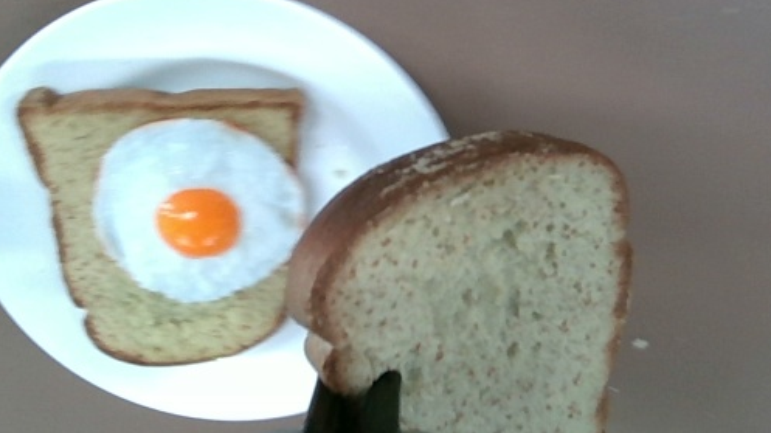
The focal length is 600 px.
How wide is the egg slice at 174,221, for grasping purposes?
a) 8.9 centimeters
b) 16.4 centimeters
a
